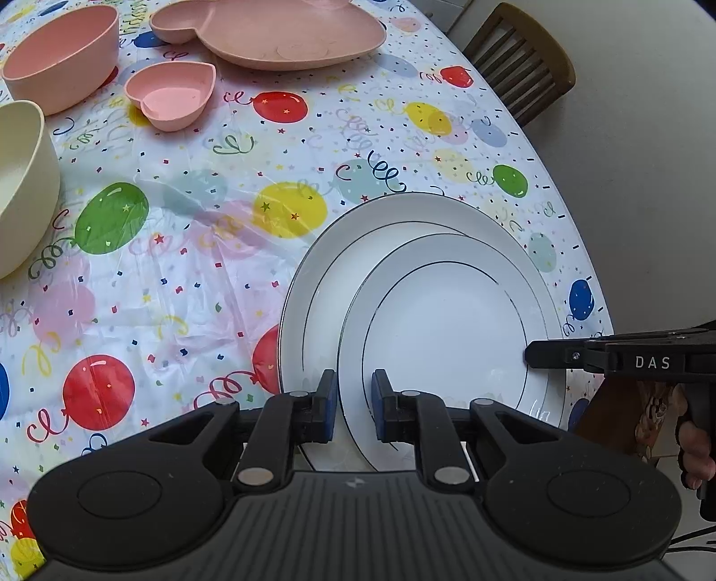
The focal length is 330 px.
How far would I have to move to get from the wooden chair at [519, 67] to the point at [347, 79] in a straight line? Report lengths in cm. Just the number.
89.7
So how far away from us is the small white plate at [447, 322] in this picture? Report lengths in cm. Just the number.
19.6
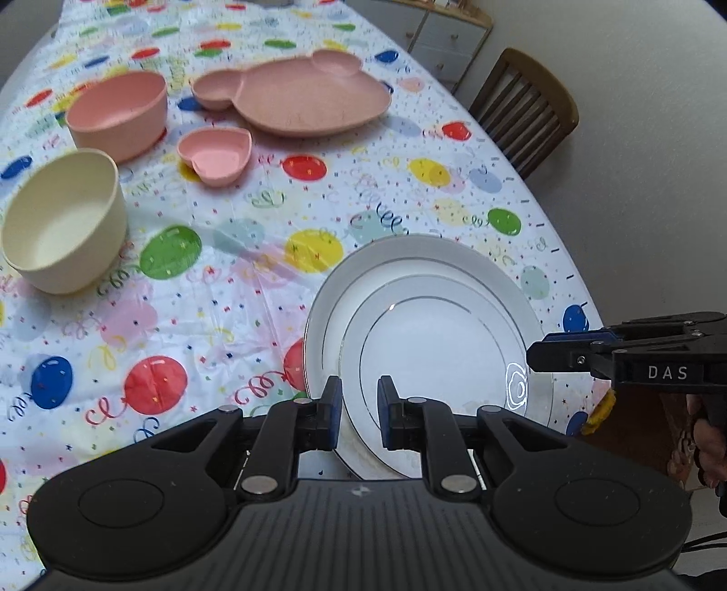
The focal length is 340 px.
How far would I have to move to get from the bench at [218, 291] to the large white plate at [477, 268] in a straight line? Report lengths in cm. Just the number.
20.8
So how far away from us is the small white plate at [436, 359] in this picture? Report lengths in cm. Just the number.
24.5
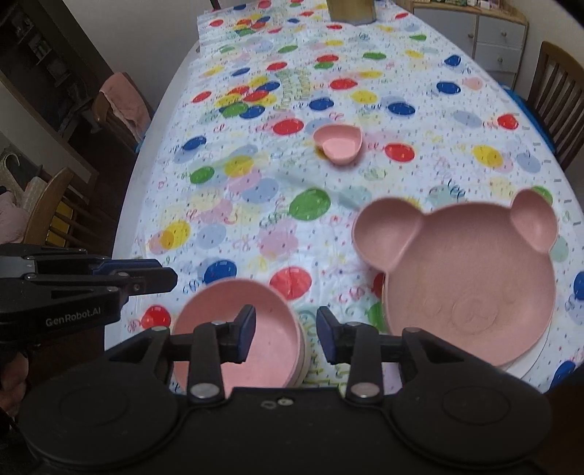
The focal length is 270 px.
How far would I have to move to get from the point at [399, 62] to the small pink heart-shaped bowl at [339, 145] in a straight line? Report lengths in cm. Just the number.
29.4
So how far away from us is the small pink heart-shaped bowl at [339, 145] in this picture? Report lengths in cm. Just the number.
36.5
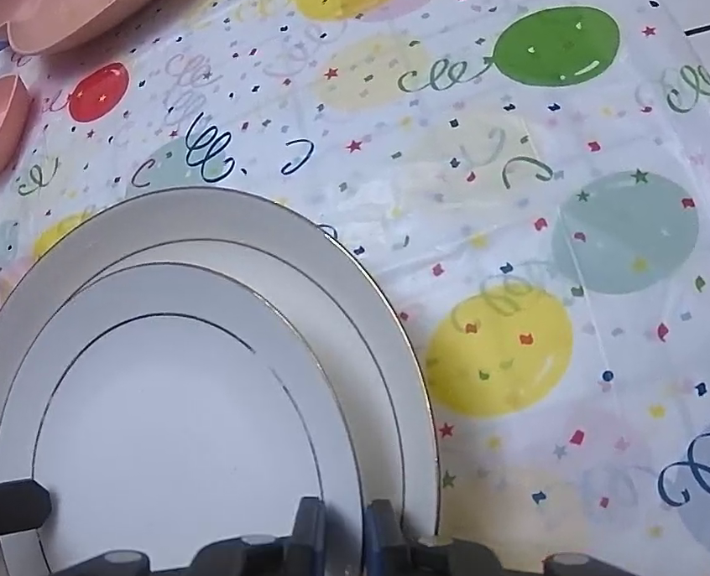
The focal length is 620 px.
How far would I have to move to get from the large plate at [223, 215] to the small plate at [182, 433] in a straight line? Report lengths in cm. Just the number.
6.7
So how far away from us is the point at [644, 184] in this picture? Report lengths in cm. Just the number.
18.4
